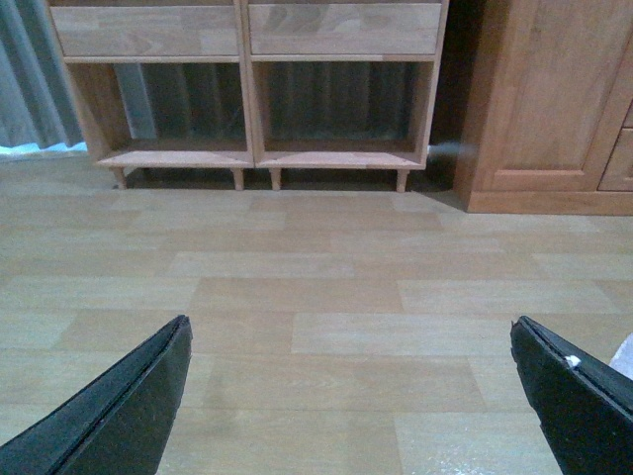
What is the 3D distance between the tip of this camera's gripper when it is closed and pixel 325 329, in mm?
754

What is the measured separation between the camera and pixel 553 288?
94.5 cm

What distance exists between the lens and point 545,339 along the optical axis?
8.8 cm

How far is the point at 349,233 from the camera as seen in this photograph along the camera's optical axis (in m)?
1.170

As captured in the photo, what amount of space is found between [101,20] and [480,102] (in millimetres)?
1138

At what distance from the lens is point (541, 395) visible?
0.287ft

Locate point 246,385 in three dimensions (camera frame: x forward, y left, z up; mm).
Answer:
(715, 127, -261)

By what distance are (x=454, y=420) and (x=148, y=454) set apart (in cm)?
68.2

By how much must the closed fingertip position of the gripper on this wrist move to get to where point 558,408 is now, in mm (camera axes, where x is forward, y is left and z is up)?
(-18, -43, -13)

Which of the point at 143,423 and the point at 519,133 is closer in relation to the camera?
the point at 143,423

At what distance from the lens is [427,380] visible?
0.725 metres

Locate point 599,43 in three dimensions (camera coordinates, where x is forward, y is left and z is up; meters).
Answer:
(1.026, -0.745, 0.523)

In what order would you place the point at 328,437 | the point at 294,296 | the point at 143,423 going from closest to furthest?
the point at 143,423 < the point at 328,437 < the point at 294,296

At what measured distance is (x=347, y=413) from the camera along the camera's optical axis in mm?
670

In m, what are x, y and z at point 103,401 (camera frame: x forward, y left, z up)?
(0.070, 0.038, -0.029)

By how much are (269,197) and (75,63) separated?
2.449 ft

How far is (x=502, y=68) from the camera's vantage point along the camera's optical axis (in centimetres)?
106.5

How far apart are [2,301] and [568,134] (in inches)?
61.19

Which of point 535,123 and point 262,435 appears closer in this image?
point 262,435

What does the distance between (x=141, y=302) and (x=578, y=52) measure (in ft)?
4.196

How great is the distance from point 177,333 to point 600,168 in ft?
4.790

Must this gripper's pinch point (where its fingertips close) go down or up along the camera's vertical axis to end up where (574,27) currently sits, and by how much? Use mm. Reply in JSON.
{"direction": "up", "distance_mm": 577}

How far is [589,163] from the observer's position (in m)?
1.199

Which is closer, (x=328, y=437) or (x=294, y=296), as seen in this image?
(x=328, y=437)

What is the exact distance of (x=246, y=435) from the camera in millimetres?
635

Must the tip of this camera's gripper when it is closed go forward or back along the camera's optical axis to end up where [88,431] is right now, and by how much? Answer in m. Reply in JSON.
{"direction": "back", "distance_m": 0.037}

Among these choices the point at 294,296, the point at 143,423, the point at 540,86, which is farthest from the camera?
the point at 540,86
